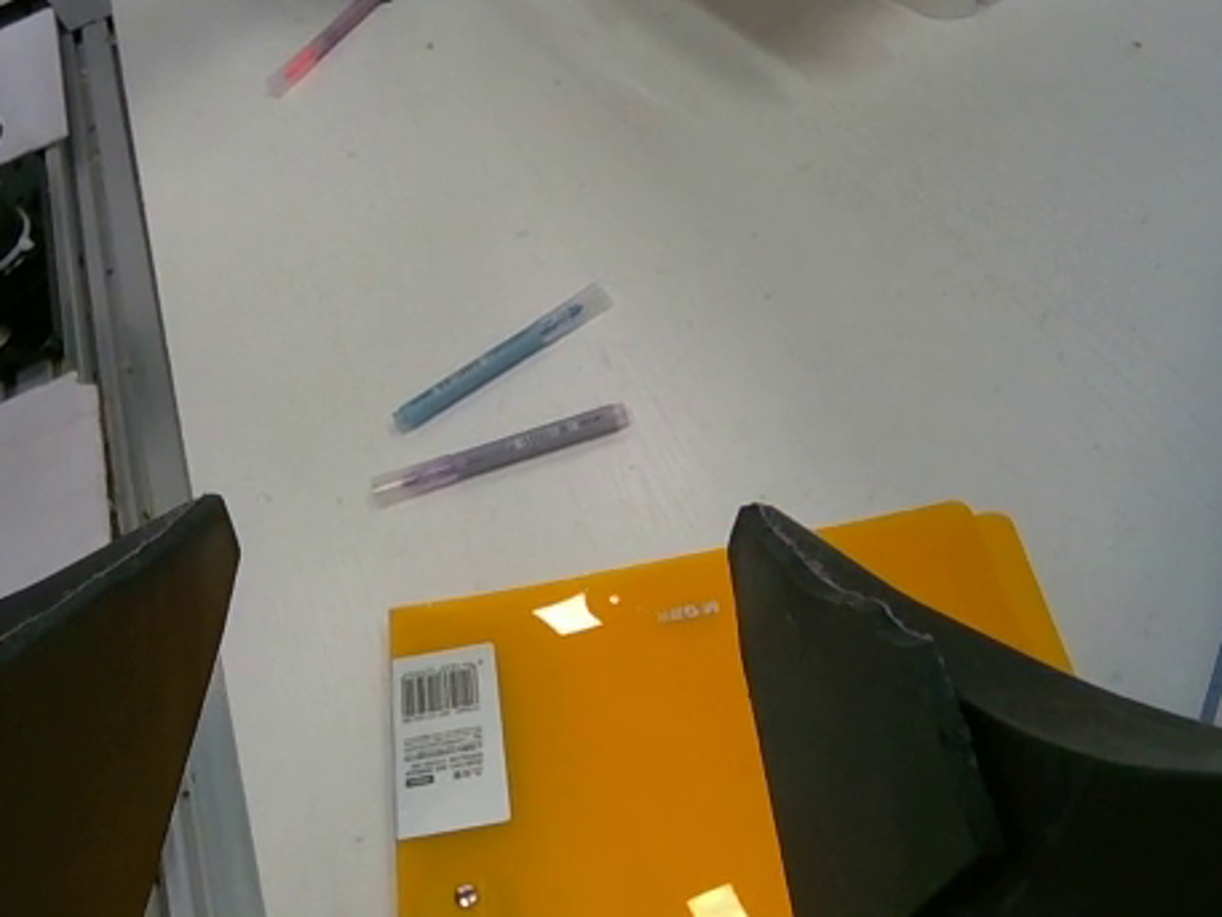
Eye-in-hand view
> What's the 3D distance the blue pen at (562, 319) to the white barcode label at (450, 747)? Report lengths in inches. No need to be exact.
8
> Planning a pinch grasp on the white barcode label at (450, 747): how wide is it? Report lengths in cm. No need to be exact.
4
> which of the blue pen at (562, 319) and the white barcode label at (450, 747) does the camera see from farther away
blue pen
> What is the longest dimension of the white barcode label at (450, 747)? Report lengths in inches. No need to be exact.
3
